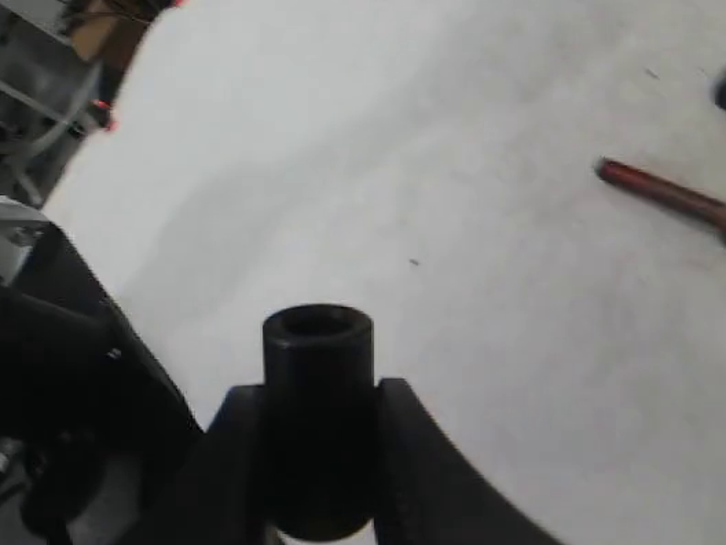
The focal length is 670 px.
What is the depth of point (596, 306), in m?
0.28
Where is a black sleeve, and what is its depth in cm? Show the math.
Location: (318, 353)
Edge pixels: (319, 304), (319, 541)
Span in pixels = 541 - 304 = 237 px
True span ≈ 3.7 cm
Distance = focal length * true span / span in pixels = 670 * 3.7 / 237 = 10.5 cm
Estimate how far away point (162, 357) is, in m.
0.47
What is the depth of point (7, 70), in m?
3.08
